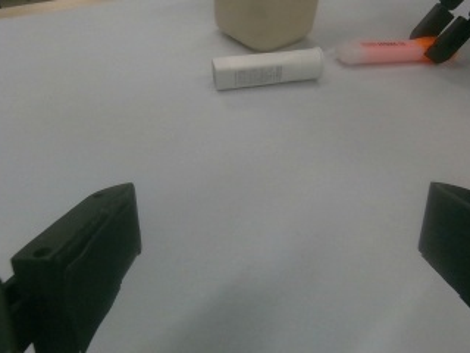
**Question:** Does the width of the white tube at (268, 68) exceed 1.5 in? True or false?
**Answer:** false

**Question:** Please estimate the real-world length of the white tube at (268, 68), taking its longest visible dimension. No need to be exact.
**Answer:** It measures roughly 4 in.

**Question:** At what distance from the camera does the beige cup at (266, 21) appear? No need to be exact.
**Answer:** About 11 in from the camera.

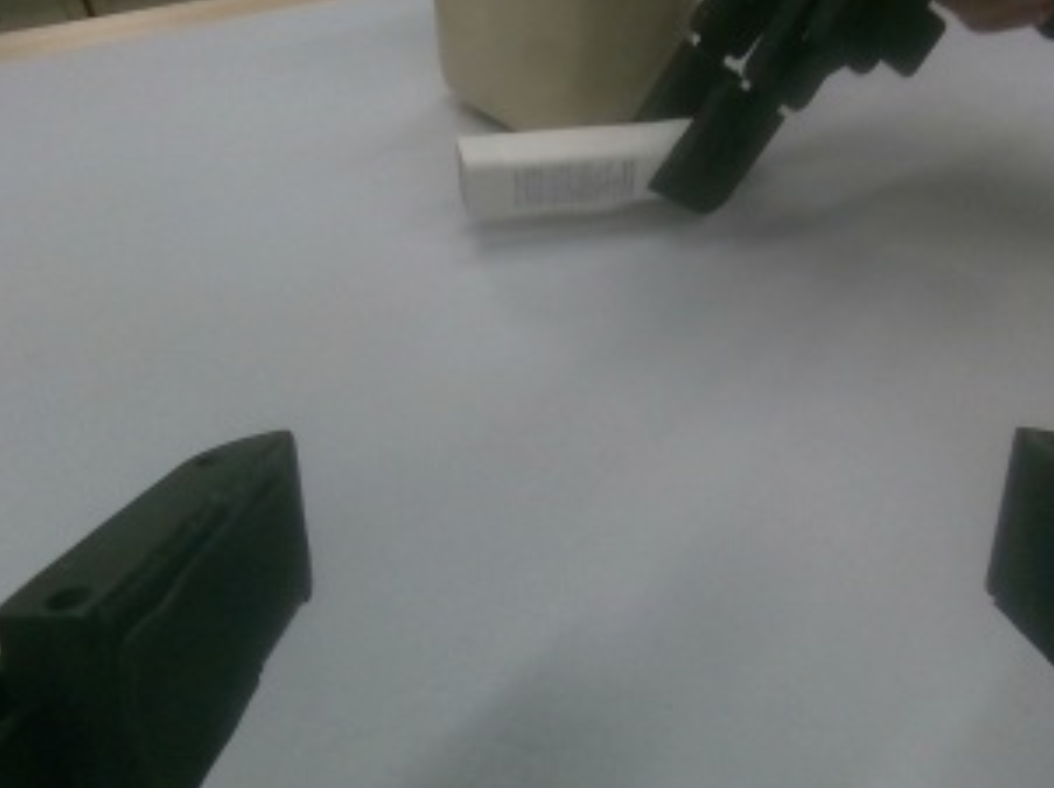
**Question:** At what distance from the camera does the white tube at (562, 169) appear? No need to be exact.
**Answer:** About 9 in from the camera.

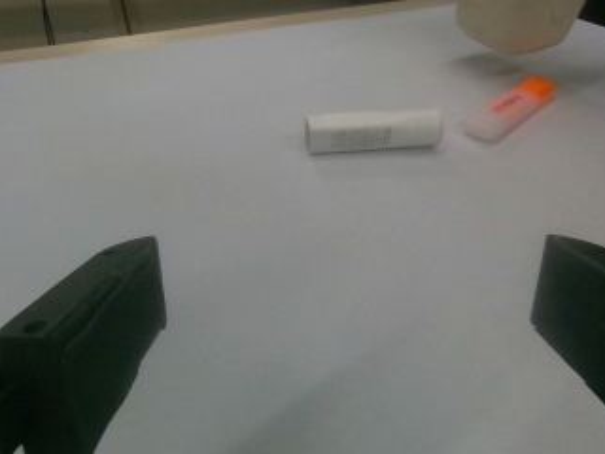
**Question:** At what distance from the camera does the white tube at (373, 133) appear? No need to be exact.
**Answer:** About 10 in from the camera.

